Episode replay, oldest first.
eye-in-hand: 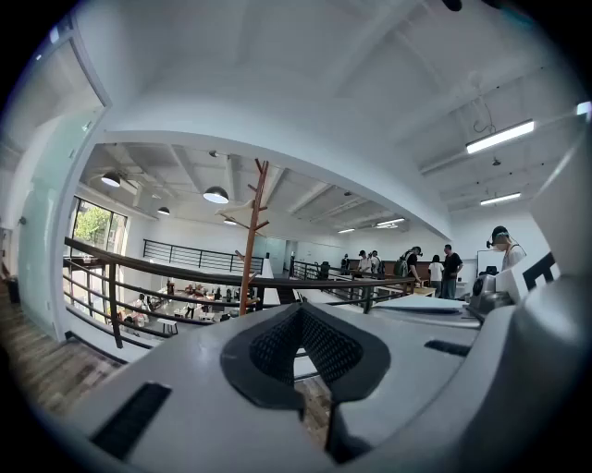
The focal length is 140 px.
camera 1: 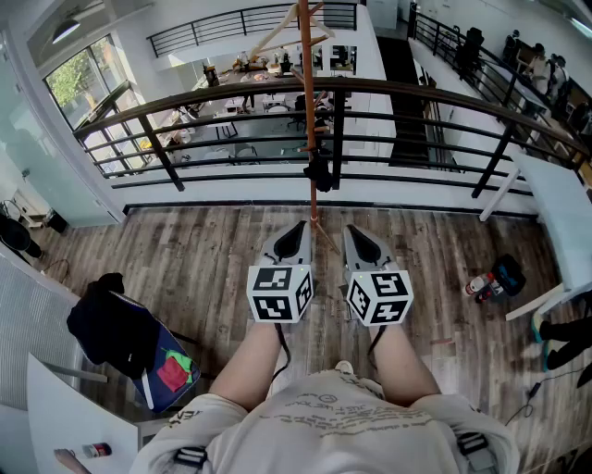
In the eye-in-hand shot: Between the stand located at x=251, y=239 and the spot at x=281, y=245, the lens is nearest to the stand located at x=251, y=239.
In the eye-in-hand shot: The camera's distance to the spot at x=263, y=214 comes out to 21 ft.
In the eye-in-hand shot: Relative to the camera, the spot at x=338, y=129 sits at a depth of 5 ft.
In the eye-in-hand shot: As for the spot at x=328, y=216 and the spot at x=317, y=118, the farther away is the spot at x=328, y=216.
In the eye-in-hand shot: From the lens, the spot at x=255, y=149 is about 4 ft away.
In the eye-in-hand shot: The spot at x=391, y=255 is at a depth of 18 ft.
